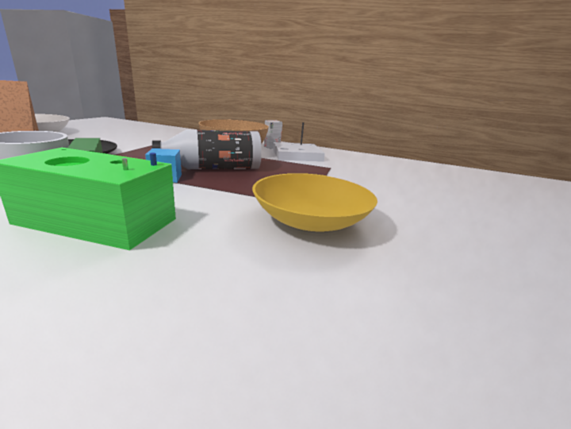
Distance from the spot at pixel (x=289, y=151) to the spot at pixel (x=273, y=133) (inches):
4.5 inches
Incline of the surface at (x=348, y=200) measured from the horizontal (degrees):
44°
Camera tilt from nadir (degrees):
66°
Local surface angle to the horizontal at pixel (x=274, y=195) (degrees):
42°
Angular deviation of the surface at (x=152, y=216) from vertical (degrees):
0°
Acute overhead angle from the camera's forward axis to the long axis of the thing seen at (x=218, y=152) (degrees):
71°
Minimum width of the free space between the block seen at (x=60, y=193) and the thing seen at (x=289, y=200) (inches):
3.5 inches
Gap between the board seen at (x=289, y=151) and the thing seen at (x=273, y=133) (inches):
0.6 inches
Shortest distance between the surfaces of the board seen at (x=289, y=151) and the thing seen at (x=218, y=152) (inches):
2.9 inches
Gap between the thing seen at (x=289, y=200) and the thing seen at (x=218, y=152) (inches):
4.9 inches
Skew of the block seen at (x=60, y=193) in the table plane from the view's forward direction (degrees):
78°
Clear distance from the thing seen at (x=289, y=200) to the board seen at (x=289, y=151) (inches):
9.1 inches
